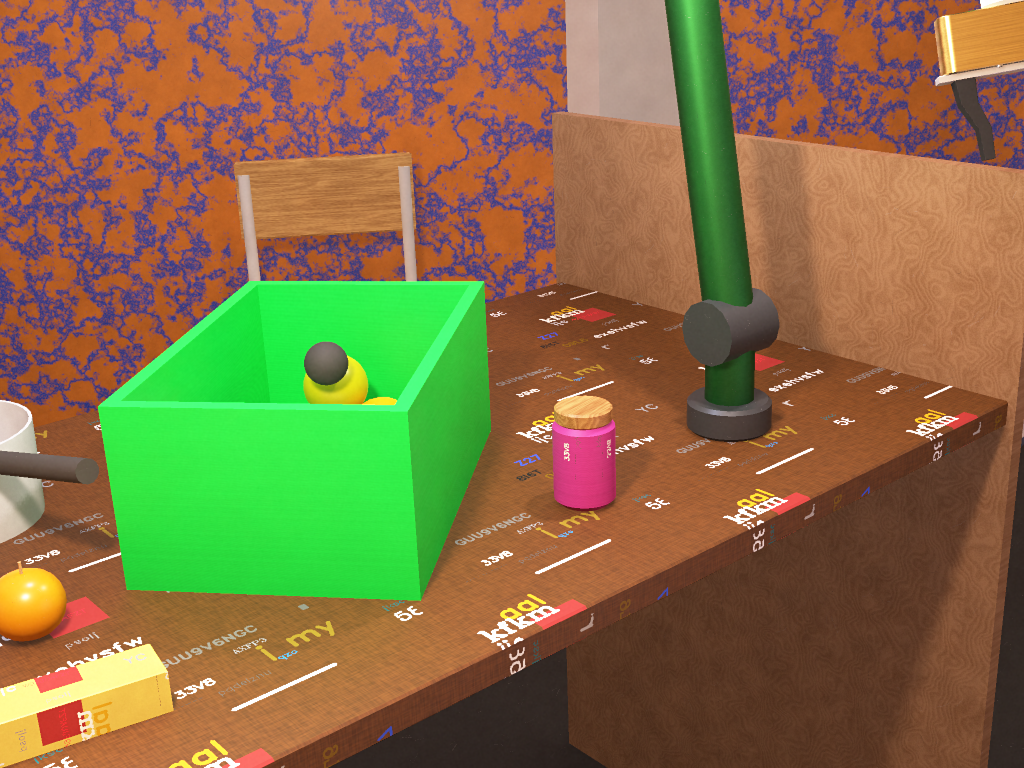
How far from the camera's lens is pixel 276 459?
3.476 feet

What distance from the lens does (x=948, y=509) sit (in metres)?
1.56

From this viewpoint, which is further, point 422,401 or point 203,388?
point 203,388

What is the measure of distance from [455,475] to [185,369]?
0.890 ft

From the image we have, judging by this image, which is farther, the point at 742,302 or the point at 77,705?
the point at 742,302

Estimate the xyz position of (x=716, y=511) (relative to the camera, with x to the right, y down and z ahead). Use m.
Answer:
(0.193, 0.120, 1.224)

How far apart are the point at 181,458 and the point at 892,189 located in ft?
2.90

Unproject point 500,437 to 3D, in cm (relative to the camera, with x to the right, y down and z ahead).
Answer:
(-1.3, 5.8, 141.6)

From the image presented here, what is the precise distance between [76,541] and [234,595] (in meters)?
0.21

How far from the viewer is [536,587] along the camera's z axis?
3.609 ft

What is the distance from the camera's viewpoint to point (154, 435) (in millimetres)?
1068

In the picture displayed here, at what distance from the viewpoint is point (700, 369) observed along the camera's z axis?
1.60 m

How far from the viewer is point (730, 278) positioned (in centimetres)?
134.2

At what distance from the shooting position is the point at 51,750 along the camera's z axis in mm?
906

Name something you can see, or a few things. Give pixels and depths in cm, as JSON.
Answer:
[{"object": "ball", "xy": [326, 363], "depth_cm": 127.6}]

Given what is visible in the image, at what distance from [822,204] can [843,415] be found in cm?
29.4

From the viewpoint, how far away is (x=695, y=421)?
1.39 m

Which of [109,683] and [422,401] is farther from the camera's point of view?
[422,401]
